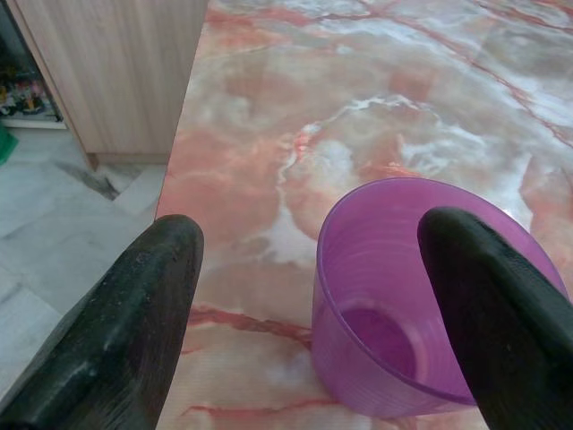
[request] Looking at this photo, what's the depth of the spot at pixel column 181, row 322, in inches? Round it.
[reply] The camera is 3 inches from the spot at pixel column 181, row 322.
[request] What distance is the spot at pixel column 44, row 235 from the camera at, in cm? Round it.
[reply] It's about 104 centimetres away.
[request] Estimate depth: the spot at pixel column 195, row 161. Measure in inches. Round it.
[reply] The spot at pixel column 195, row 161 sits about 10 inches away.
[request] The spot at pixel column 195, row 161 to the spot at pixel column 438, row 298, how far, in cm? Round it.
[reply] About 19 centimetres, straight-line.
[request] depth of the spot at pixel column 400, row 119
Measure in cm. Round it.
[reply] Looks like 29 centimetres.
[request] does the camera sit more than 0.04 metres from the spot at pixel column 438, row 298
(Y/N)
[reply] Y
